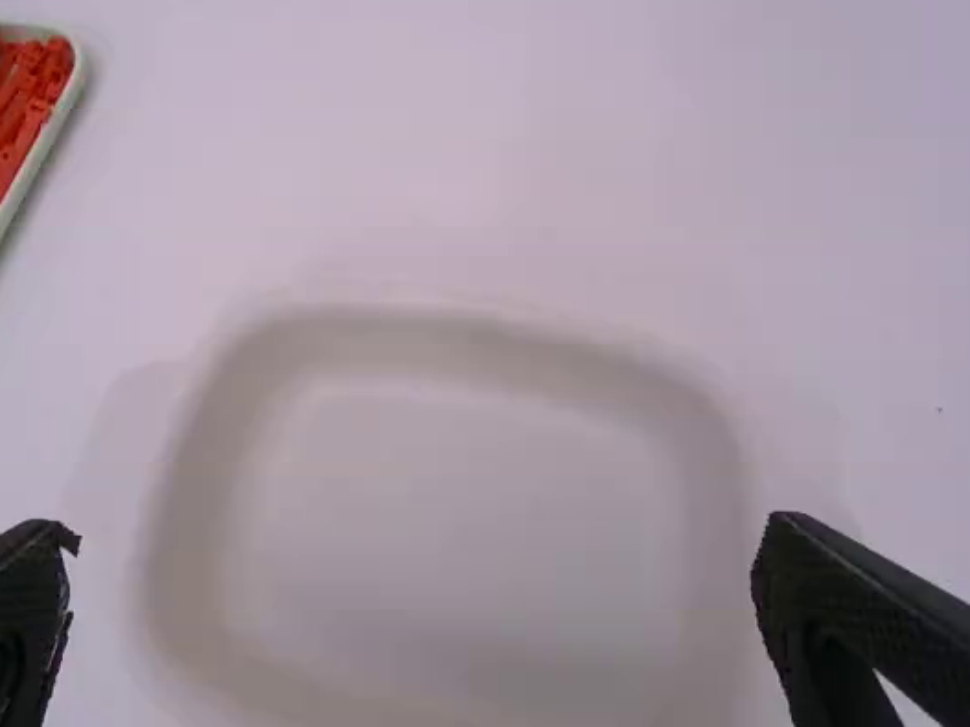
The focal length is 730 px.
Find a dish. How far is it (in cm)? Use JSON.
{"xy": [448, 523], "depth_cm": 25.3}
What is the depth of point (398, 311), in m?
0.26
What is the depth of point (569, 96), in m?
0.34
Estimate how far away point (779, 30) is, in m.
0.35
